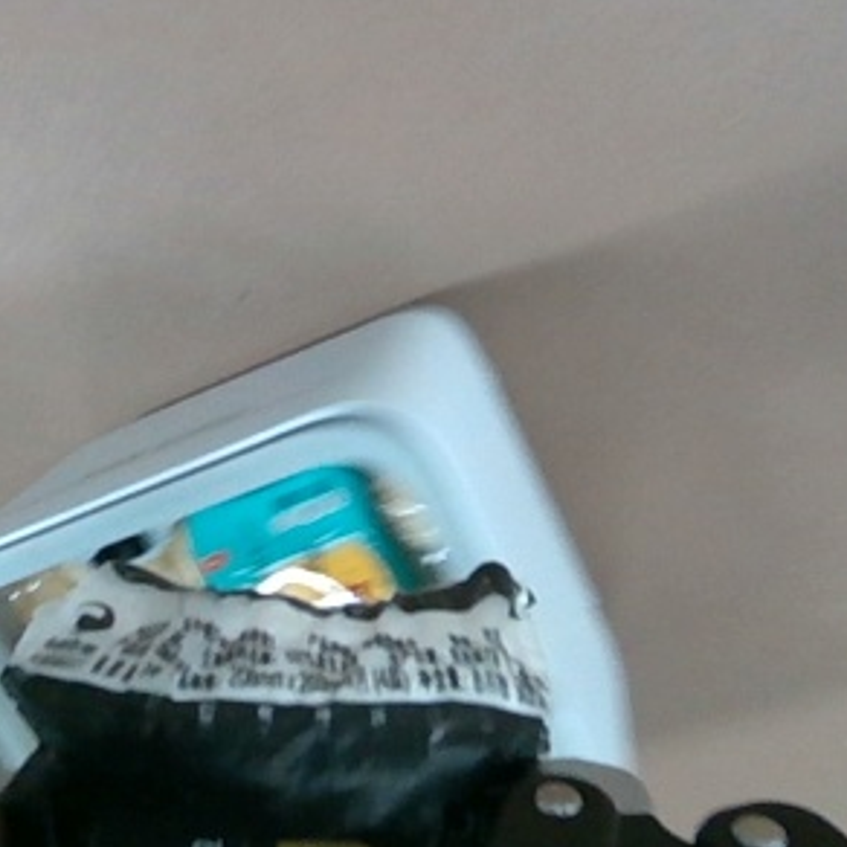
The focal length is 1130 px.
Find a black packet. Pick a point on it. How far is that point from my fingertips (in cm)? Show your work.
Where the fingertips would meet: at (301, 706), depth ≈ 16.4 cm
Black packet: at (268, 758), depth ≈ 11.0 cm
Forward = object depth - fingertip depth = 11.0 - 16.4 = -5.4 cm
Right of the fingertips ≈ 0.0 cm
Down from the fingertips ≈ -1.4 cm
Straight-line distance = √(forward² + right² + down²) = √((-5.4)² + 0.0² + (-1.4)²) = 5.6 cm
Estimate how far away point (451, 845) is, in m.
0.112
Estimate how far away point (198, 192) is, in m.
0.342
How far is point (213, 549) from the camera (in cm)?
26.0
